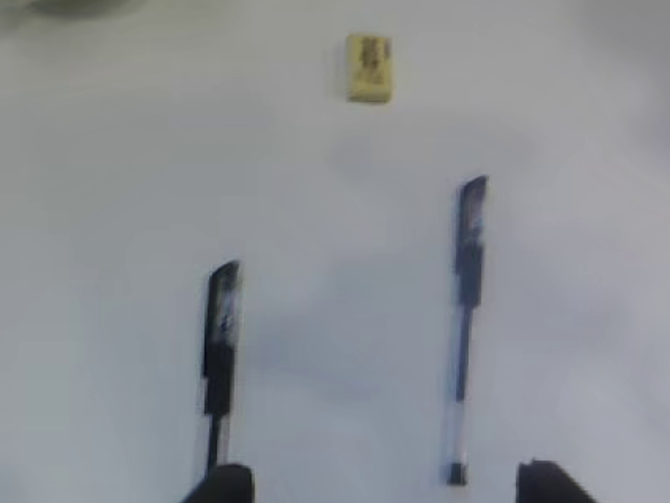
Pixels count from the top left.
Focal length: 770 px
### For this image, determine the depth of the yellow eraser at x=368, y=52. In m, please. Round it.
Approximately 0.39 m.

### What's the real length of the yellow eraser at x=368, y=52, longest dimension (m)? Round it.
Estimated 0.03 m.

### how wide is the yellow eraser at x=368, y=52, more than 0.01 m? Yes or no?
yes

